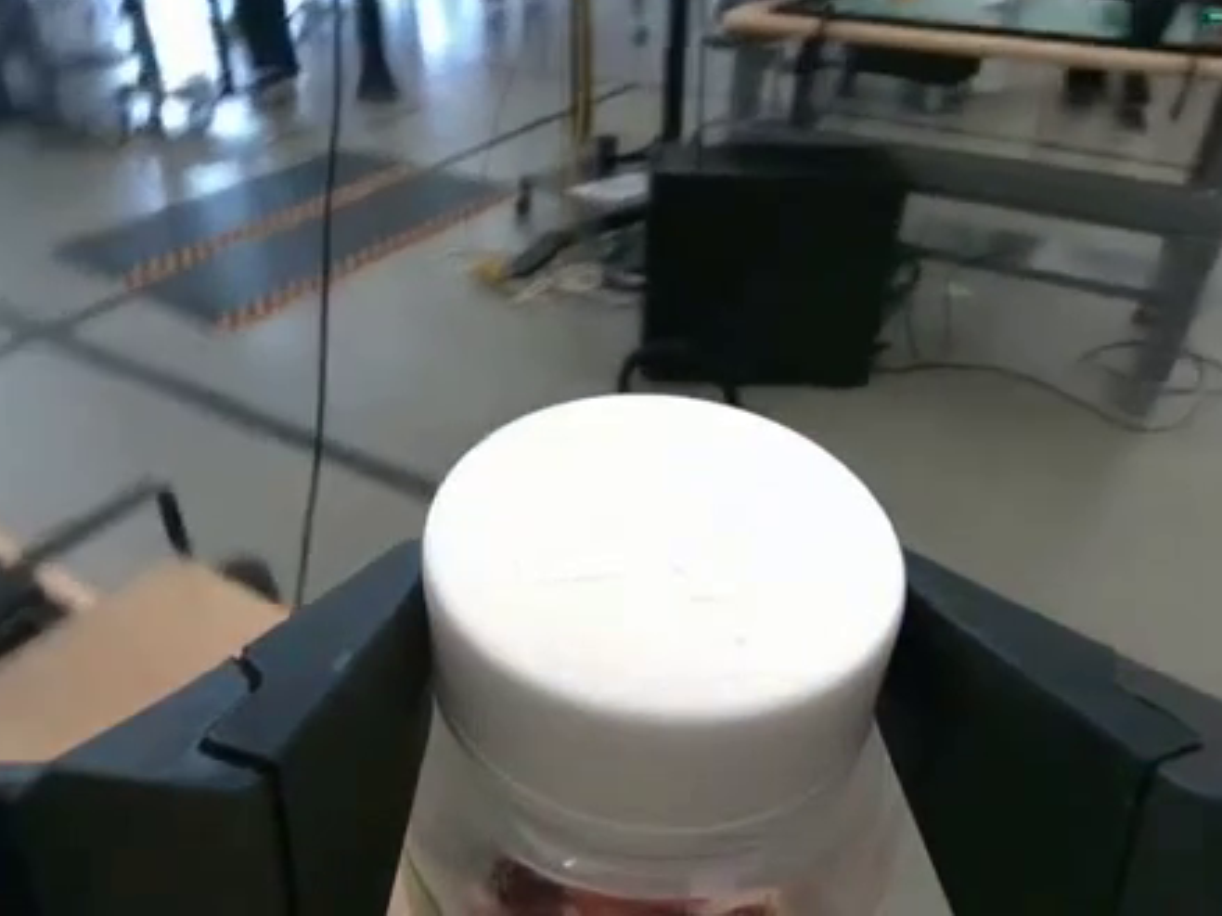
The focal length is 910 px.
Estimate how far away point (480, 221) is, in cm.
323.7
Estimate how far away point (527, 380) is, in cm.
233.6
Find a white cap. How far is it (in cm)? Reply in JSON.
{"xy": [661, 583], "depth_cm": 8.7}
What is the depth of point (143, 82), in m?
4.184
